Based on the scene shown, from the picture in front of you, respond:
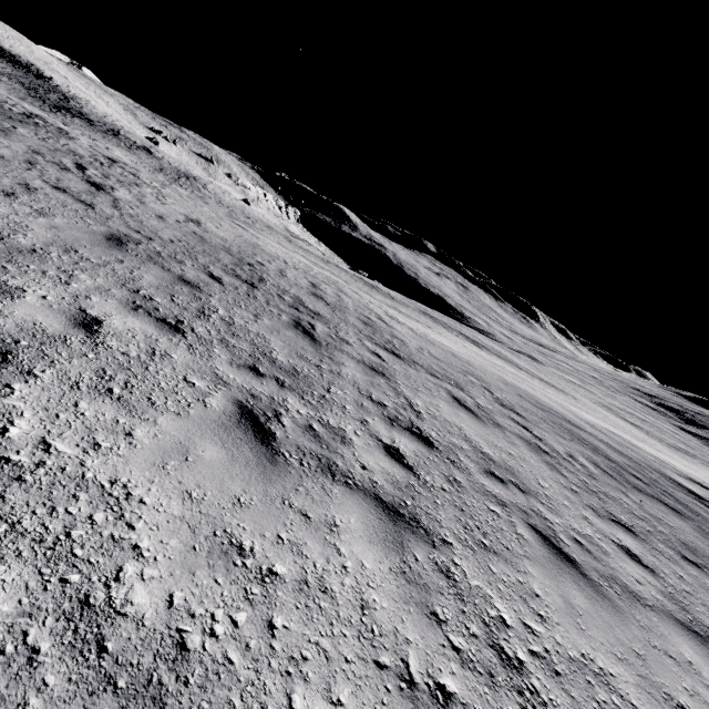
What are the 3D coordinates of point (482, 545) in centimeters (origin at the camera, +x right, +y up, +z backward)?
(139, -208, -386)

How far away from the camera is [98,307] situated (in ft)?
15.0

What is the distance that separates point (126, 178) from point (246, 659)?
1669 centimetres

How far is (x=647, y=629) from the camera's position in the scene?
388 centimetres

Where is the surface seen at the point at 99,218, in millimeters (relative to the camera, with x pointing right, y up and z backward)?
(-5636, 2995, -7824)

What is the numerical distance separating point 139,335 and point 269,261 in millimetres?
9181

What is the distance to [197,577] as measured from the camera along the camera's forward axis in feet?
7.10

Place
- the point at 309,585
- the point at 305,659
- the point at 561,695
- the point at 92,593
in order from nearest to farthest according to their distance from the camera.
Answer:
1. the point at 92,593
2. the point at 305,659
3. the point at 309,585
4. the point at 561,695

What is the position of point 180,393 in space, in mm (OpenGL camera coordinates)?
(-1843, -415, -3744)

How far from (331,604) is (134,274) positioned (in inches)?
236

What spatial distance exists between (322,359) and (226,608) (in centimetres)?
483

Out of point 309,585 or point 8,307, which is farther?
point 8,307

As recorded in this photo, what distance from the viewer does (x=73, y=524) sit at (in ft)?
6.89

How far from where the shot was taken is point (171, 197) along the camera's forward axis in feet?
50.0

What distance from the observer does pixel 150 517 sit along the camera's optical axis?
7.75 feet

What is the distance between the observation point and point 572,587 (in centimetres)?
393

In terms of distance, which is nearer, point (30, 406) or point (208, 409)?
point (30, 406)

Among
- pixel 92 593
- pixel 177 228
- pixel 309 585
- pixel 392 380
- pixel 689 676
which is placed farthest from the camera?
pixel 177 228

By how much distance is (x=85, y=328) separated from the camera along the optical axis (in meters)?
4.01

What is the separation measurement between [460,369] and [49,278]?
10.8 metres

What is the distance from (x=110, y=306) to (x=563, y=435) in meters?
11.3

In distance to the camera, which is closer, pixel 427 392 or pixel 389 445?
pixel 389 445

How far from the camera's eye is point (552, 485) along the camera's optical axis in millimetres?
6453
